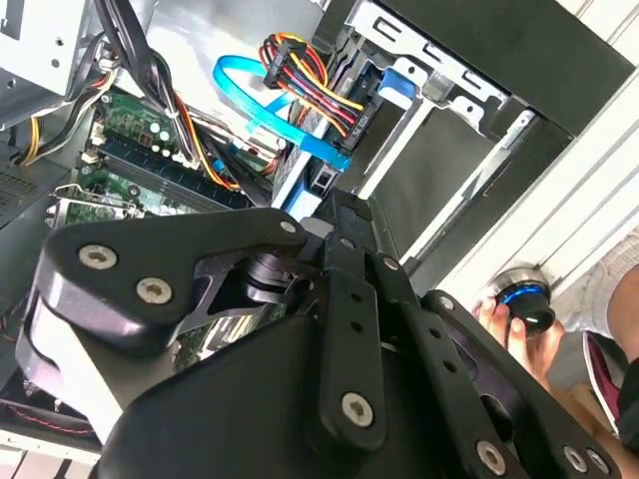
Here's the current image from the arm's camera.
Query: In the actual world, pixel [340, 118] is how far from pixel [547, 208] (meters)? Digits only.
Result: 0.318
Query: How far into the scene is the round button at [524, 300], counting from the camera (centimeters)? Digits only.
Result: 43.5
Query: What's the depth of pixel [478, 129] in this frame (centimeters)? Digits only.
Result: 20.0
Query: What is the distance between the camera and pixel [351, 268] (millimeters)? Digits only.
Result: 114
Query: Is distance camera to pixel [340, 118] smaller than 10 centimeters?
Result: No.
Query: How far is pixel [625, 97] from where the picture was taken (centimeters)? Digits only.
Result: 35.3
